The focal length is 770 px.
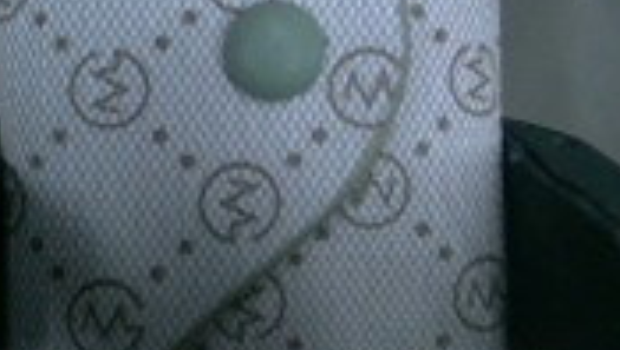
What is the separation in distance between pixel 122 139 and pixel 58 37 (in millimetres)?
12

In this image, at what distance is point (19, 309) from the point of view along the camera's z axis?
7.8cm

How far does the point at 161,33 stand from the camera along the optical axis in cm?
7.3

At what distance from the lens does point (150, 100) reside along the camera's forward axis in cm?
7.4

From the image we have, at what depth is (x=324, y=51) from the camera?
0.07 metres

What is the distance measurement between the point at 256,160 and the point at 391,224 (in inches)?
0.60

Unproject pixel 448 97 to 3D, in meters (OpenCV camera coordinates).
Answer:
(0.013, -0.008, 0.079)

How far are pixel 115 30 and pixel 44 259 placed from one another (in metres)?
0.03

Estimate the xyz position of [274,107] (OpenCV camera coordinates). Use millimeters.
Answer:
(-4, -7, 75)

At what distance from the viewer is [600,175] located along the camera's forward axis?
0.08 meters

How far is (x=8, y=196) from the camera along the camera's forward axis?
78mm

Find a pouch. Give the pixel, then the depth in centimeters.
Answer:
(235, 51), 7.3 centimeters

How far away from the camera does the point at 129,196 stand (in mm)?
75

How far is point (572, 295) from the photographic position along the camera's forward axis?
8.1cm
